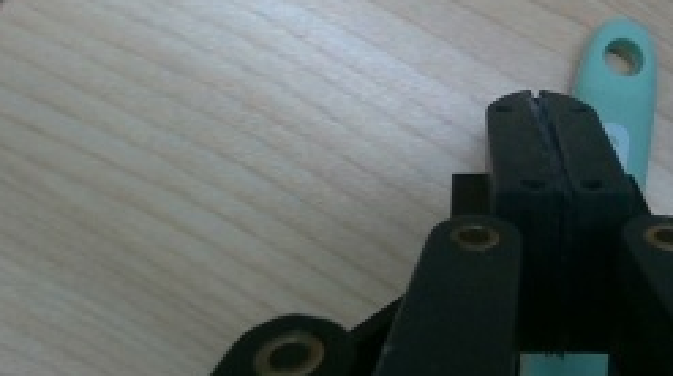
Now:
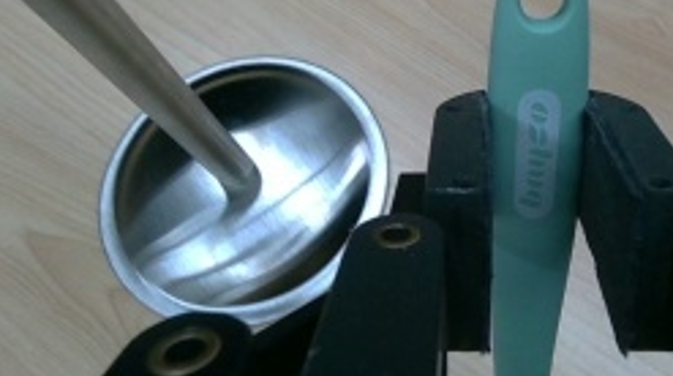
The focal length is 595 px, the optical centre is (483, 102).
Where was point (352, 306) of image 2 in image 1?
on the gripper
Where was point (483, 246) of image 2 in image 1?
on the gripper
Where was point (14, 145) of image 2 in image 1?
out of view
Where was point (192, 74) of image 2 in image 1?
out of view
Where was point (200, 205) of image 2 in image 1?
out of view
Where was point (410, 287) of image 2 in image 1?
on the gripper
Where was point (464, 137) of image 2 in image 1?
on the gripper
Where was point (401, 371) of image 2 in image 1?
on the gripper
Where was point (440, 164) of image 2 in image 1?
on the gripper
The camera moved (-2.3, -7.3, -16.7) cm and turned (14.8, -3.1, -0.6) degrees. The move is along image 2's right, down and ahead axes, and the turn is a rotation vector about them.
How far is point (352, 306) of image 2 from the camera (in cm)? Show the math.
Match in image 1: it moves with the camera, so can't triangulate
Estimated depth ~ 5.9 cm
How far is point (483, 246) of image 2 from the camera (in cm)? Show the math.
Match in image 1: it moves with the camera, so can't triangulate
Estimated depth ~ 7.8 cm
